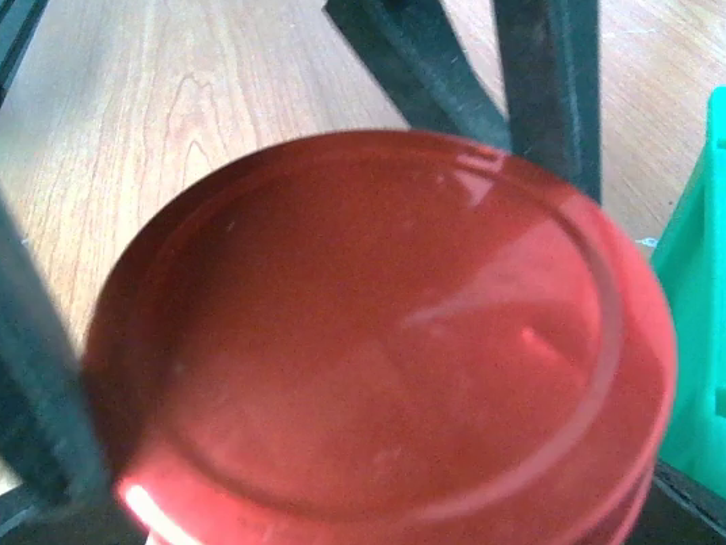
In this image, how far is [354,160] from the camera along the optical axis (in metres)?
0.07

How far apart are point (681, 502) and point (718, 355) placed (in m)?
0.04

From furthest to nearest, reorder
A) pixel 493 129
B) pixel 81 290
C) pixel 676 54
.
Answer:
pixel 676 54 → pixel 81 290 → pixel 493 129

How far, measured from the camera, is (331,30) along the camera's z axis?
40.5 cm

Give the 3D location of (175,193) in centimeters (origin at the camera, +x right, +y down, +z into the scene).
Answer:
(-9.5, -4.0, 27.4)

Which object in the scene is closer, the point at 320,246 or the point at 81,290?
the point at 320,246

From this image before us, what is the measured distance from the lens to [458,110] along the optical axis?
8.5cm

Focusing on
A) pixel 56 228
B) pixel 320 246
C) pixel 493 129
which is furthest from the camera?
pixel 56 228

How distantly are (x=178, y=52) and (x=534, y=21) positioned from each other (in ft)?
1.26

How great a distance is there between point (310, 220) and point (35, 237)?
9.50 inches

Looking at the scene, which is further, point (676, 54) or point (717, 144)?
point (676, 54)

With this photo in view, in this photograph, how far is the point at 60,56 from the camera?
394 millimetres

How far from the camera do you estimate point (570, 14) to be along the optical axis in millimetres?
64

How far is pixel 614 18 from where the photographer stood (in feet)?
1.31

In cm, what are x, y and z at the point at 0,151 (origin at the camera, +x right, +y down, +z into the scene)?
(-20.7, -6.9, 31.0)

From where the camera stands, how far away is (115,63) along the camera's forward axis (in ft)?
1.26

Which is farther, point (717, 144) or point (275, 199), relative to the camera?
point (717, 144)

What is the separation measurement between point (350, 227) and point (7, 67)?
42.1cm

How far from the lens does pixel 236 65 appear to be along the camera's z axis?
37.2cm

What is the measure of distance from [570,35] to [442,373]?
0.04 m

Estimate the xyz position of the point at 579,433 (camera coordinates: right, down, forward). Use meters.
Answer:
(0.020, 0.015, 0.047)

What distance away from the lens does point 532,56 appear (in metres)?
0.07

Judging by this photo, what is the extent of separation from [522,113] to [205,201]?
1.69 inches
